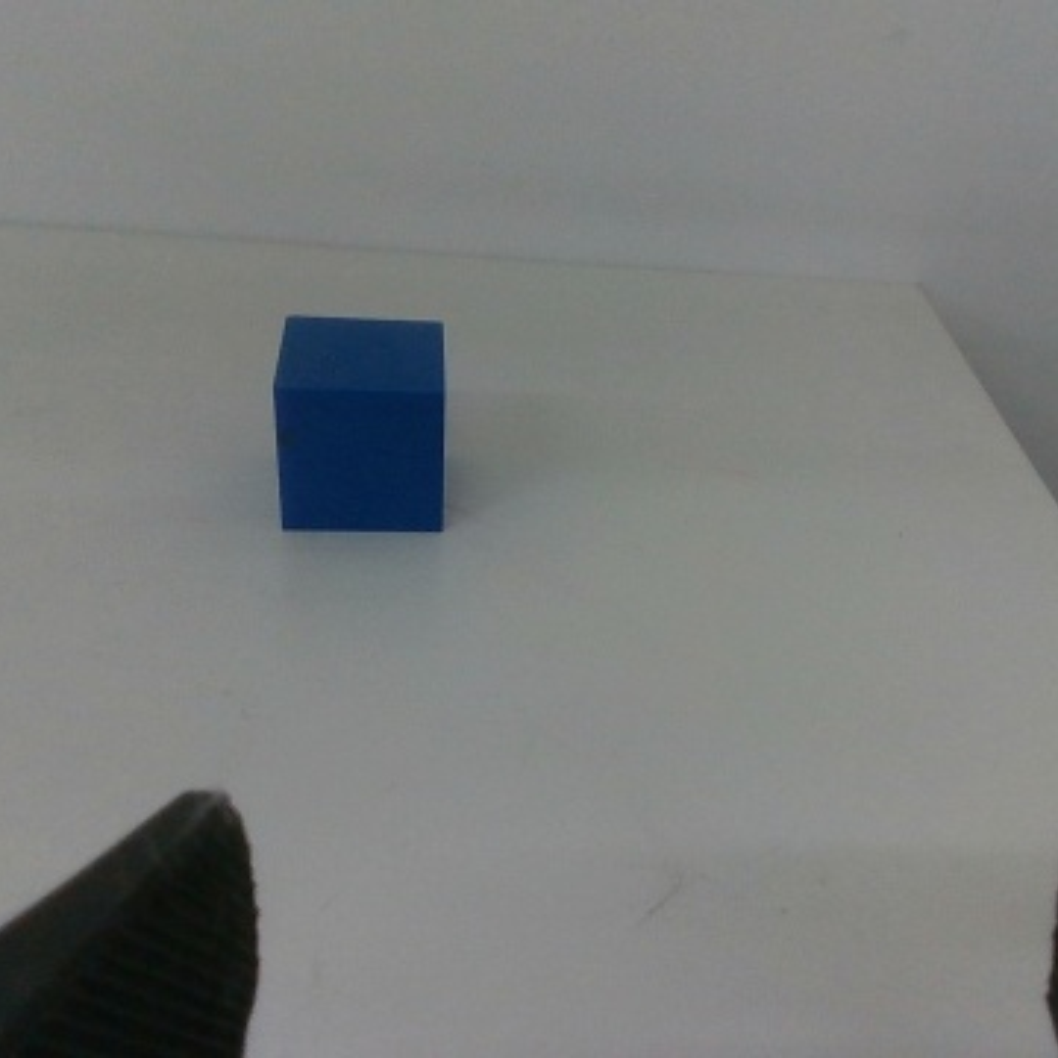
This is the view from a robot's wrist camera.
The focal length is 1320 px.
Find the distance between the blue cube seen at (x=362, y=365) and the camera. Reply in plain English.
The z-distance from the camera to the blue cube seen at (x=362, y=365) is 0.421 m.

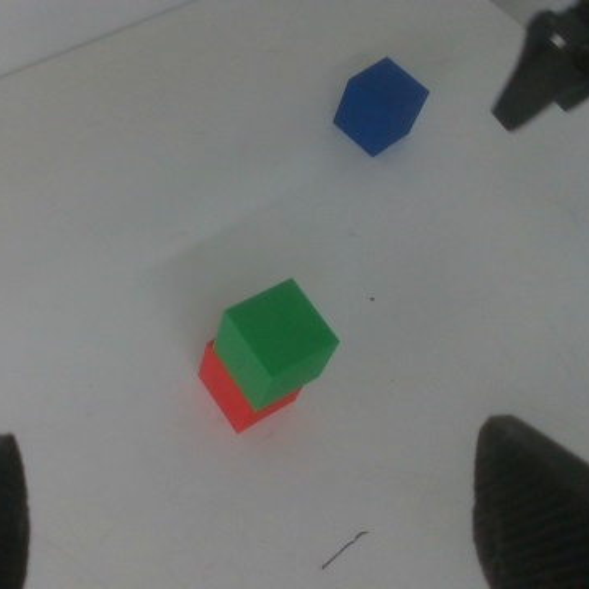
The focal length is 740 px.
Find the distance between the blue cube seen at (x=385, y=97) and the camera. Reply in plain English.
The z-distance from the camera to the blue cube seen at (x=385, y=97) is 0.626 m.

